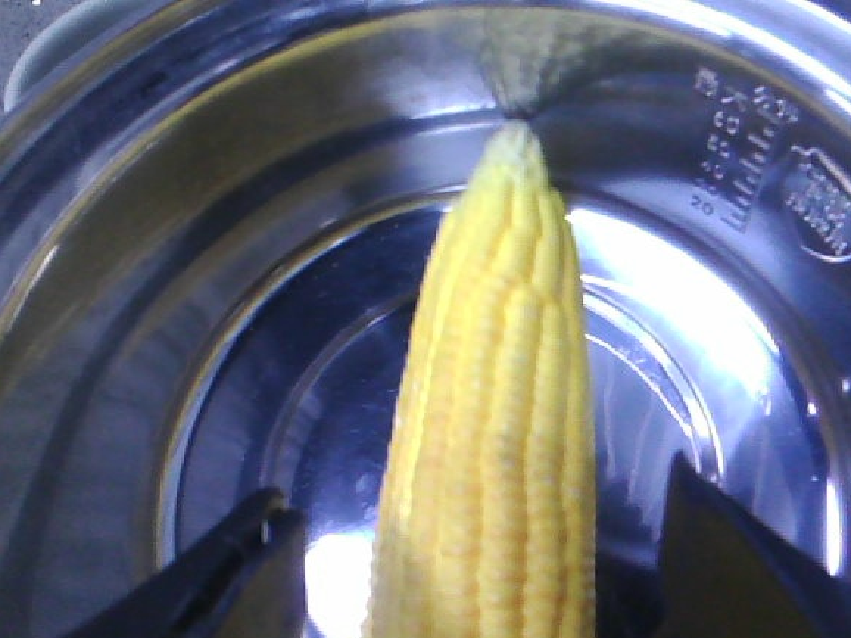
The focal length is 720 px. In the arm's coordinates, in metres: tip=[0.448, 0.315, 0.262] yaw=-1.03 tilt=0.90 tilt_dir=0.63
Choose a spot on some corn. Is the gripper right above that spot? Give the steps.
Corn: at (492, 442)
Going straight down, the gripper lands at: (484, 542)
Offset right in the picture ≈ 0.003 m
Offset up in the picture ≈ 0.016 m
Picture right, in the arm's axes = (cos(yaw), sin(yaw)) = (cos(-1.03), sin(-1.03)) = (0.515, -0.857)
Picture up, in the arm's axes = (-sin(yaw), cos(yaw)) = (0.857, 0.515)
Move = offset right × picture right + offset up × picture up = 0.003 × (0.515, -0.857) + 0.016 × (0.857, 0.515) = (0.015, 0.006) m
New position = tip + move = (0.448, 0.315) + (0.015, 0.006) = (0.463, 0.321) m
Distance to move = √(0.015² + 0.006²) = 0.016 m
Lined up (within 0.02 m)? 0.016 < 0.02, so yes
